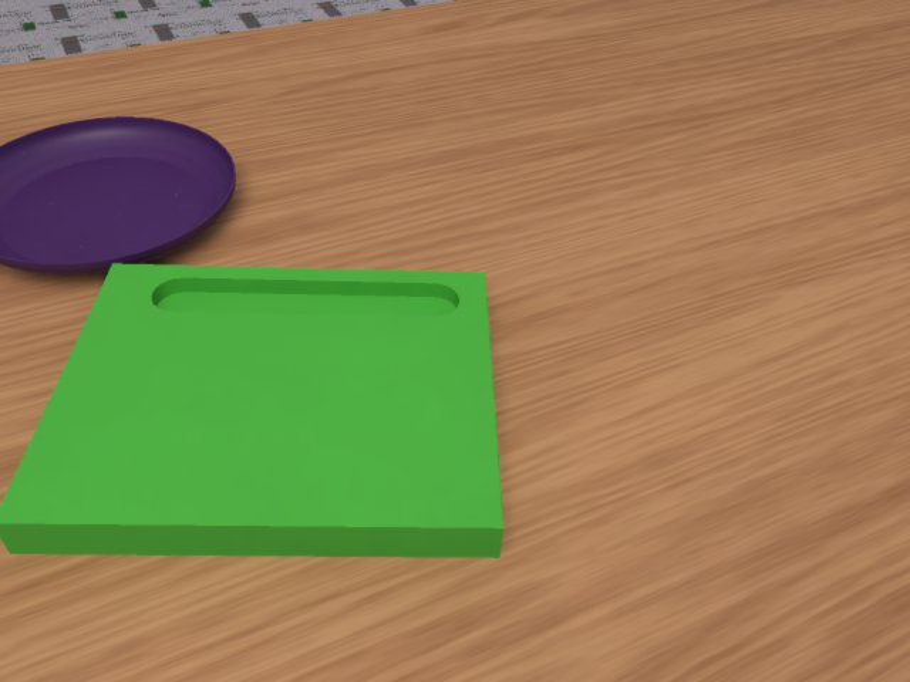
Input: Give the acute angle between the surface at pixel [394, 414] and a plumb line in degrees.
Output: 90
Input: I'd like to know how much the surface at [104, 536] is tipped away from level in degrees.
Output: 90
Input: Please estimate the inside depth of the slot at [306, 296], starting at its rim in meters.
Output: 0.008
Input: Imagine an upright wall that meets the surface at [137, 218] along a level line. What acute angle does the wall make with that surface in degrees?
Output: 90
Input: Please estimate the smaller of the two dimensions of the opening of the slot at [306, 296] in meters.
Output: 0.023
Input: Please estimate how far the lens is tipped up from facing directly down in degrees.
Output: 47
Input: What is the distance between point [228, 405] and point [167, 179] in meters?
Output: 0.194
